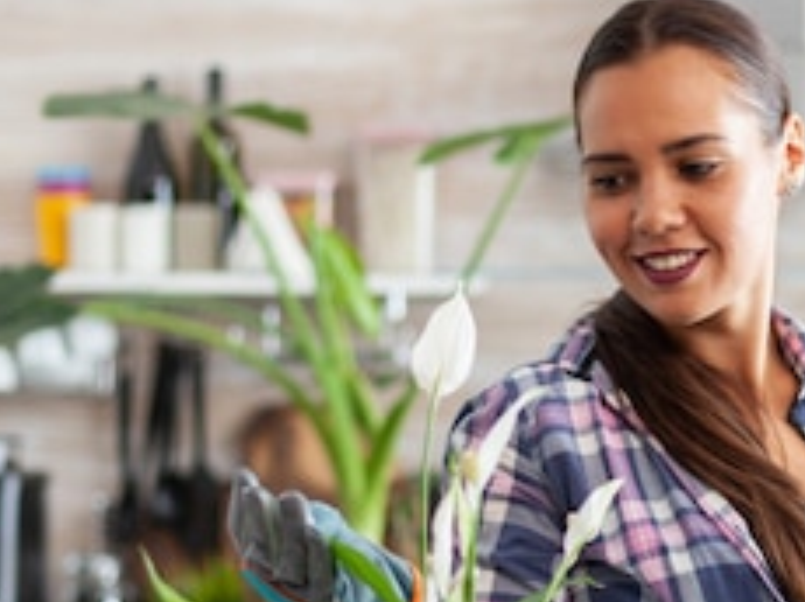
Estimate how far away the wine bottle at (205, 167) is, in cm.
415.6
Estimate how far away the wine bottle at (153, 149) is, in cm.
413.7
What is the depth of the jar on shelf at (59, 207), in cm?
412.5
